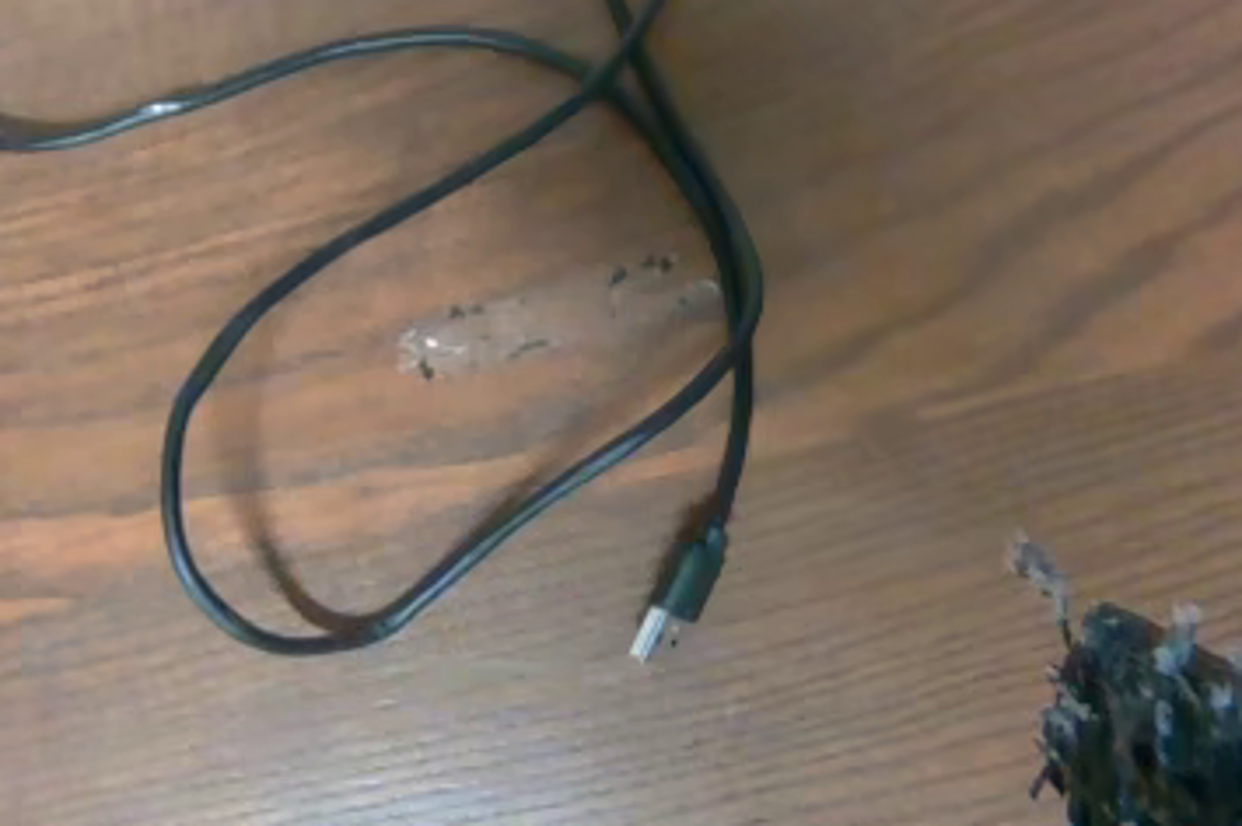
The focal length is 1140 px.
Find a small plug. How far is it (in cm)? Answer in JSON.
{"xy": [697, 561], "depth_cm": 26.4}
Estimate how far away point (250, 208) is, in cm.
30.8
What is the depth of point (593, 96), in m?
0.300
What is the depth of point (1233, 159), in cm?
27.2
